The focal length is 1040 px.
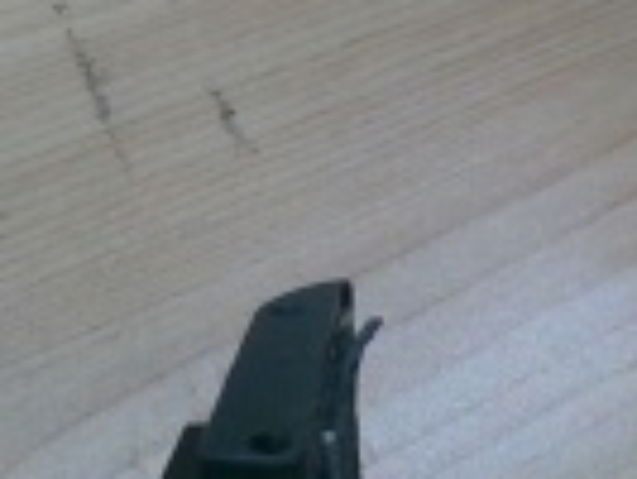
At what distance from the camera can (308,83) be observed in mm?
203

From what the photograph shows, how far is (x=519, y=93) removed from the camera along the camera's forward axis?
201 millimetres

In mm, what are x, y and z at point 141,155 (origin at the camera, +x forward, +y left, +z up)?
(198, 32, 15)

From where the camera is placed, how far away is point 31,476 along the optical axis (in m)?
0.172

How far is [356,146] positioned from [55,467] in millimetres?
78

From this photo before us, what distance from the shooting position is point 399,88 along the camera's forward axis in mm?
202

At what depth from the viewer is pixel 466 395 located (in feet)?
0.575

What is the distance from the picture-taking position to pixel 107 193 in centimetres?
19.5

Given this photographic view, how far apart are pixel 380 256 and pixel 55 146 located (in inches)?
2.53

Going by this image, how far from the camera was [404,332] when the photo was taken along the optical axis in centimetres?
18.1

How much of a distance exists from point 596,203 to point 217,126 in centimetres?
7.2

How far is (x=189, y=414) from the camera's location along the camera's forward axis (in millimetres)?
176

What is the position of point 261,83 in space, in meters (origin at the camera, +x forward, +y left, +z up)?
(0.204, 0.010, 0.030)

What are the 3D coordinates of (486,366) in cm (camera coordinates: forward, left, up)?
(17.7, -2.9, -2.2)

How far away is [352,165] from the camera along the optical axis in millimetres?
195
